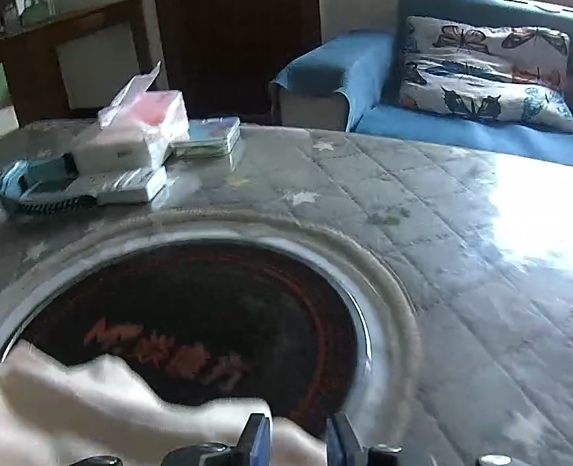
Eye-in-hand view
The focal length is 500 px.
Query: Of the garment seen at [30, 431] and the spot at [374, 256], which one is farther from the camera?
a: the garment seen at [30, 431]
b: the spot at [374, 256]
Result: b
Query: How far does the spot at [301, 40] lie from the point of view of this shot?
a: 222.9 centimeters
b: 126.3 centimeters
Result: a
Query: Report the depth value at the spot at [191, 231].
a: 117.0 centimeters
b: 39.1 centimeters
c: 67.6 centimeters
Result: b
Query: In terms of distance to the camera, which is greater: the spot at [224, 47] or the spot at [412, 3]?
a: the spot at [412, 3]
b: the spot at [224, 47]
Result: b
Query: Along the viewing direction, how far away is the spot at [499, 340]?
a: 6.4 centimeters
b: 25.7 centimeters
c: 12.9 centimeters
d: 3.2 centimeters
Result: b
Query: In this picture, how far from the camera is the spot at [464, 188]?
a: 19.1 centimeters
b: 41.3 centimeters
Result: b
